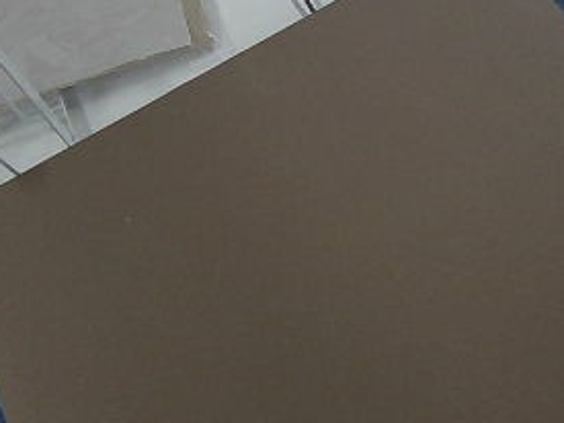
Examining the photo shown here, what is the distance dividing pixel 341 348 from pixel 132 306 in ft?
0.40

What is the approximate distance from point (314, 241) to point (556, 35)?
0.19 meters

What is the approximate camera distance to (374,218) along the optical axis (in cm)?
53.9

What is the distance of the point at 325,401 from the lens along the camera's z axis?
1.648ft

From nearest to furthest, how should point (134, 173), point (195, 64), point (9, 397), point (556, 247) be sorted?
1. point (556, 247)
2. point (9, 397)
3. point (134, 173)
4. point (195, 64)

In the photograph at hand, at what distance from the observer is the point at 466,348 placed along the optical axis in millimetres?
496

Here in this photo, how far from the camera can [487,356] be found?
492 mm

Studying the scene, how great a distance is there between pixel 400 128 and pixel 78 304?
20.8 centimetres

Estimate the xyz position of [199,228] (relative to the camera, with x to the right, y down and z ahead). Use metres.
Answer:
(-0.047, 0.010, 0.561)

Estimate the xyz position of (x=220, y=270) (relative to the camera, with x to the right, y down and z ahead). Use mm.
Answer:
(-34, 32, 547)

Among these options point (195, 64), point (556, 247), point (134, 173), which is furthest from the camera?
point (195, 64)

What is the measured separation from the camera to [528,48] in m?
0.56

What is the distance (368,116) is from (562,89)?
0.383 ft

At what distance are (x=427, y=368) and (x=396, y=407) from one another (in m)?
0.03

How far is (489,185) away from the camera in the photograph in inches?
20.89

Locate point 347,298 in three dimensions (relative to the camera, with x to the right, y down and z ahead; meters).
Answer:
(0.036, 0.047, 0.522)

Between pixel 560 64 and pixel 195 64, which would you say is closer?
pixel 560 64

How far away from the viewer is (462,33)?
0.58 m

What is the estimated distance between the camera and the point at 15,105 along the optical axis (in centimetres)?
72.0

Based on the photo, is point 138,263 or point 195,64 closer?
point 138,263

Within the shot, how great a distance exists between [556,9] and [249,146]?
208 mm

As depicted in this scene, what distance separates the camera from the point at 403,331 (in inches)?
19.98

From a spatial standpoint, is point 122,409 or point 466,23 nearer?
point 122,409
